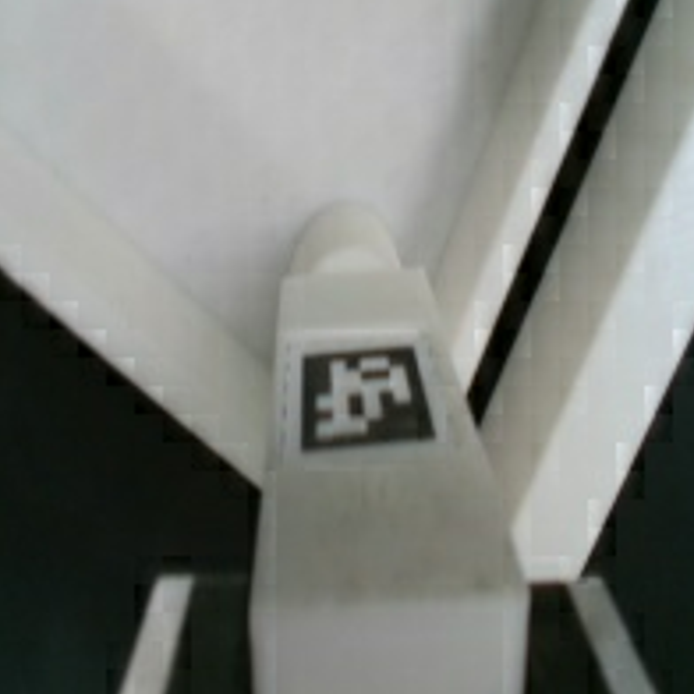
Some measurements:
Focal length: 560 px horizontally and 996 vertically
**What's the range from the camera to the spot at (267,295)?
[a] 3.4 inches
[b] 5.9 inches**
b

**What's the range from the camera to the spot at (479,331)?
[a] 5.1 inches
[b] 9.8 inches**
a

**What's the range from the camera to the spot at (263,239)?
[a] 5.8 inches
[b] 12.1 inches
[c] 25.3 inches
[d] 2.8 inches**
a

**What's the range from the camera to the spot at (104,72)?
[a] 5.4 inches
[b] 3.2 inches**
a

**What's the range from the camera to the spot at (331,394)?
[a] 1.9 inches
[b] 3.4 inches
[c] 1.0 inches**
b

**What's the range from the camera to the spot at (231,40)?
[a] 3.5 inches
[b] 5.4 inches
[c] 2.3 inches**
b

